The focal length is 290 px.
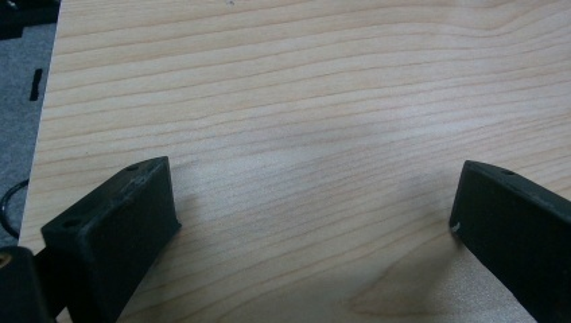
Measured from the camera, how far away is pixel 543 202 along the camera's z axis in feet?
0.200

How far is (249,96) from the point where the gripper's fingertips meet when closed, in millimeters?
41

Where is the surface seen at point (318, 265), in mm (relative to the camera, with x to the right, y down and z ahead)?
(11, 32, 90)

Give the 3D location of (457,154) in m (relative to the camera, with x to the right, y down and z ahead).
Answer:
(0.064, -0.003, 0.107)

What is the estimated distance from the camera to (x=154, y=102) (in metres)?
0.115

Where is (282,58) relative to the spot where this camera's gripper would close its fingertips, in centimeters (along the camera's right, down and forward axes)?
(-1.2, -5.1, 1.3)

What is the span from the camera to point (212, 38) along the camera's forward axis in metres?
0.130

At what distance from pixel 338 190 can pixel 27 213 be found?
0.104 metres

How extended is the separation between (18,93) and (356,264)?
108.0 cm

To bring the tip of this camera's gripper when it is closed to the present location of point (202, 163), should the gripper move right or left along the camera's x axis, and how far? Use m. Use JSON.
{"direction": "left", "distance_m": 0.040}

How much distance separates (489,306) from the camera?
86 mm

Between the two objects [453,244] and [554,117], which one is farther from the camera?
[554,117]

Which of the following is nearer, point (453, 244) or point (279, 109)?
point (453, 244)

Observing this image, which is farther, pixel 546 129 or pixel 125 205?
pixel 546 129

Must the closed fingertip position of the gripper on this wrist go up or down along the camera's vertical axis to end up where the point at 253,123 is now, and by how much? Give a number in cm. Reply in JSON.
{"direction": "up", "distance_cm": 2.1}

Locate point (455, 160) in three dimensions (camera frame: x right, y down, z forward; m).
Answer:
(0.063, 0.000, 0.106)

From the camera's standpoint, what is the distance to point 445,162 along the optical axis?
0.347ft

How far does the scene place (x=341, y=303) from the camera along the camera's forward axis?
8.6cm

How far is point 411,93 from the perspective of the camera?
0.119 metres

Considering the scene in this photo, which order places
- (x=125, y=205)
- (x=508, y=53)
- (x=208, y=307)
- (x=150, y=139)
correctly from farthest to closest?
(x=508, y=53), (x=150, y=139), (x=208, y=307), (x=125, y=205)

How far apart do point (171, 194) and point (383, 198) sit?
0.223ft

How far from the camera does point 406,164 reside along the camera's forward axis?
105 millimetres

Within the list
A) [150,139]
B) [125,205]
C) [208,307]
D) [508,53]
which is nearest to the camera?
[125,205]

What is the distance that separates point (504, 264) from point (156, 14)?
0.162 m

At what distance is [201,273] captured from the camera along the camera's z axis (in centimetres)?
8.9

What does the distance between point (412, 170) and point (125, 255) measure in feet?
0.303
